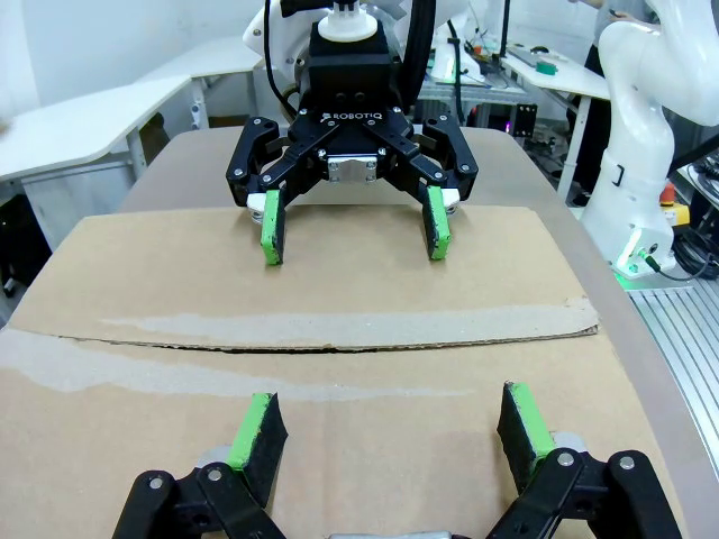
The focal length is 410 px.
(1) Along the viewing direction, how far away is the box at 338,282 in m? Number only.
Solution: 0.218
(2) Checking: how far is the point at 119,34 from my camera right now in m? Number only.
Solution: 1.497
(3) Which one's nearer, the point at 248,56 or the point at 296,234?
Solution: point at 296,234
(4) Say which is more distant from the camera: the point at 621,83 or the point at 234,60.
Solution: point at 234,60
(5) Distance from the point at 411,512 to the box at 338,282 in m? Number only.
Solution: 0.127
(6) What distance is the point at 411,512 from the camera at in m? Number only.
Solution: 0.120
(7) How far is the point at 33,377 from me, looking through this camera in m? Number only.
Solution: 0.149
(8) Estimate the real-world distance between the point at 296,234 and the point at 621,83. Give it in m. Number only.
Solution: 0.544
